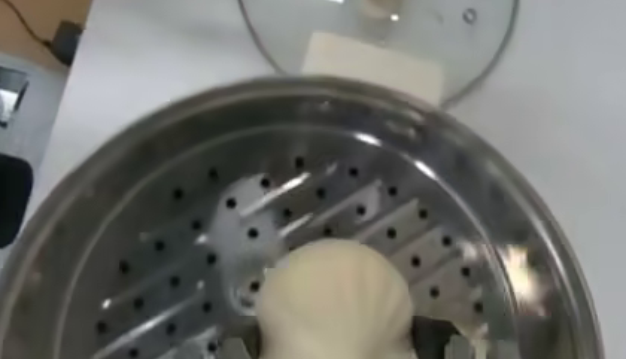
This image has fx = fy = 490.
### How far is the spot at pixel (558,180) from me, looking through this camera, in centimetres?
47.5 centimetres.

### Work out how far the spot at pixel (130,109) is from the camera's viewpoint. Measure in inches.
18.4 inches.

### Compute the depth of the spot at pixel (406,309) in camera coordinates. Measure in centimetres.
22.1 centimetres.

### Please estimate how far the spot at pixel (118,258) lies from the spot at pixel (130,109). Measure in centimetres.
21.3 centimetres.

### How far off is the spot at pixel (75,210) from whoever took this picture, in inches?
9.8 inches.

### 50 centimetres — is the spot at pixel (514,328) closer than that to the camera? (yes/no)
Yes.

